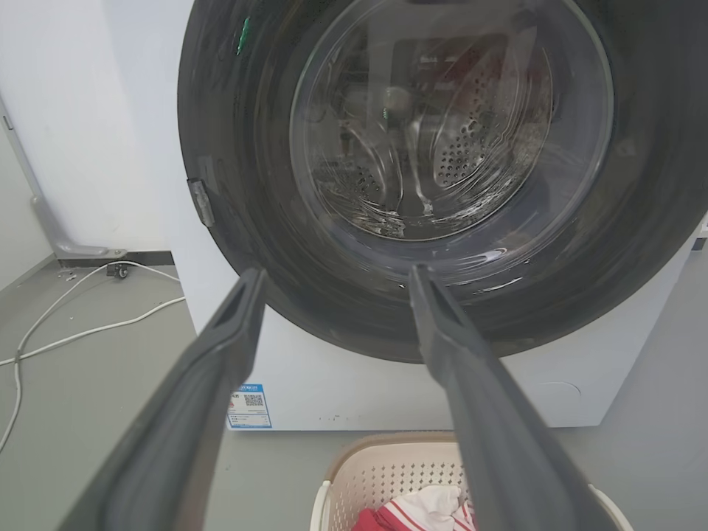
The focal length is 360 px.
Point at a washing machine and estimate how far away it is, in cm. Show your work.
Position in the image: (487, 139)
Endpoints: (162, 214), (703, 214)
Size in pixels = 703 - 162 = 541 px
True size ≈ 53.9 cm
Distance from the camera = focal length · true size / size in pixels = 360 · 53.9 / 541 = 35.9 cm
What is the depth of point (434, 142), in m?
0.40
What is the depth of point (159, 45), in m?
0.31
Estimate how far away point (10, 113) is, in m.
0.91
